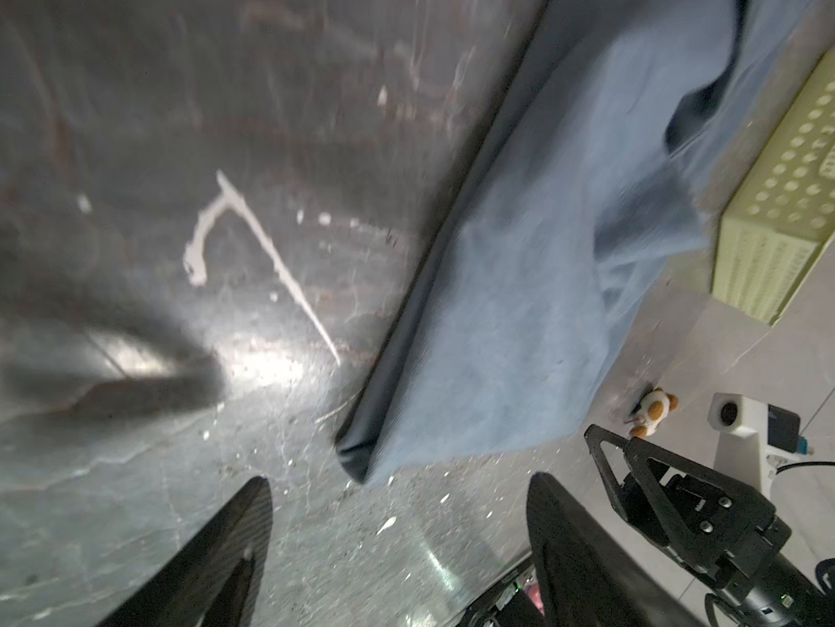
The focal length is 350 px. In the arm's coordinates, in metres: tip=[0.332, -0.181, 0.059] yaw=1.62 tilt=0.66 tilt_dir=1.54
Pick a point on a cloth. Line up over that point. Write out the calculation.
Cloth: pixel (570, 218)
Going straight down, the gripper lands at: (317, 396)
Gap right in the picture ≈ 0.086 m
Gap up in the picture ≈ 0.053 m
Picture right, in the arm's axes = (cos(yaw), sin(yaw)) = (cos(1.62), sin(1.62)) = (-0.049, 0.999)
Picture up, in the arm's axes = (-sin(yaw), cos(yaw)) = (-0.999, -0.049)
Move = gap right · picture right + gap up · picture up = 0.086 · (-0.049, 0.999) + 0.053 · (-0.999, -0.049) = (-0.057, 0.083) m
New position = tip + move = (0.332, -0.181) + (-0.057, 0.083) = (0.275, -0.098) m
Length of the move = √((-0.057)² + 0.083²) = 0.101 m
Lined up before the move (within 0.02 m)? 0.101 ≥ 0.02, so no
